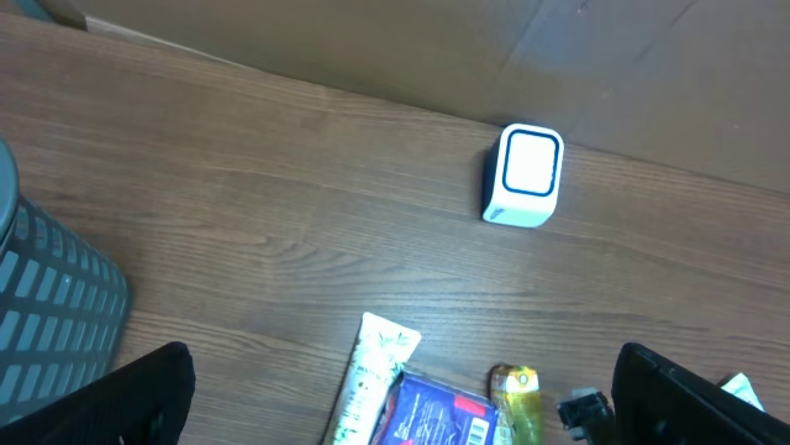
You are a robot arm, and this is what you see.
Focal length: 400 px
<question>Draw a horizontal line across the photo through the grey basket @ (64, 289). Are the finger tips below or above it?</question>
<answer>below</answer>
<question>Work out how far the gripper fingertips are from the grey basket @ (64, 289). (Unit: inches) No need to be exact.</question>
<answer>about 14 inches</answer>
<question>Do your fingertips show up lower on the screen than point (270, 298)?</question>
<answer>yes</answer>
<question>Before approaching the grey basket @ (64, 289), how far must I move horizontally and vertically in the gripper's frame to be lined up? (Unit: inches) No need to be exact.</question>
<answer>left 11 inches, down 5 inches</answer>
